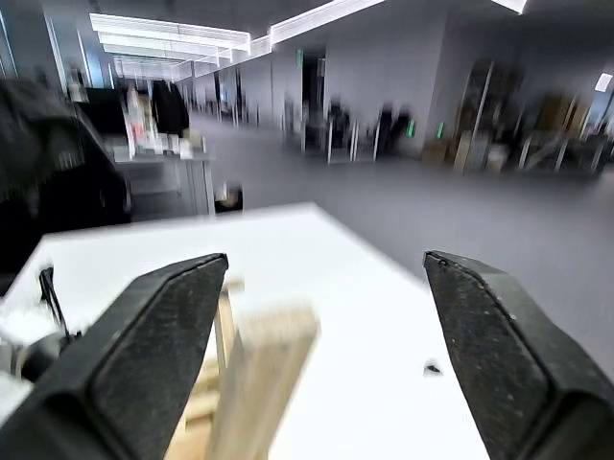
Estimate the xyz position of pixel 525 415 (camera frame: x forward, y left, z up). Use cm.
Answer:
(5.4, -4.0, -3.2)

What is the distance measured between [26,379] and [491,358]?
39.7 cm

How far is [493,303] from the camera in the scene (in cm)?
6.3

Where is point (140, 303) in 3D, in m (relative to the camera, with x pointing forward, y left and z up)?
(0.063, 0.037, -0.013)

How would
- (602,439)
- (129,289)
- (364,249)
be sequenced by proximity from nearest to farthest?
(602,439) → (129,289) → (364,249)

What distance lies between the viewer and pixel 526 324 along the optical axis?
0.057 meters

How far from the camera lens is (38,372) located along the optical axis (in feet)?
0.902

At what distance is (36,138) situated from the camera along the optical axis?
815 mm

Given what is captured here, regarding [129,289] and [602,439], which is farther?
[129,289]

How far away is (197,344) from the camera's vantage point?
0.267 ft

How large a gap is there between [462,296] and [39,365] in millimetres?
374

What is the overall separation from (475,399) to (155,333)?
0.076m

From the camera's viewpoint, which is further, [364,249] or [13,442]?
[364,249]

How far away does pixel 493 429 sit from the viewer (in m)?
0.063

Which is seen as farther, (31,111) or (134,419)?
(31,111)

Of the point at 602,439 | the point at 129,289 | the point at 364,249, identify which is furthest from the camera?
the point at 364,249

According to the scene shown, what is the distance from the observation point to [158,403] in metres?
0.065

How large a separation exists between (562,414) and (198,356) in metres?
0.082

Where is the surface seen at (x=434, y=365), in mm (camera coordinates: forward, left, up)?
(388, -161, -162)

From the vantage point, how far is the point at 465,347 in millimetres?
75

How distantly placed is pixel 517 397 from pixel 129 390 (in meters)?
0.075

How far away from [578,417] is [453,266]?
41mm

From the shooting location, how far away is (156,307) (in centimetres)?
6.4
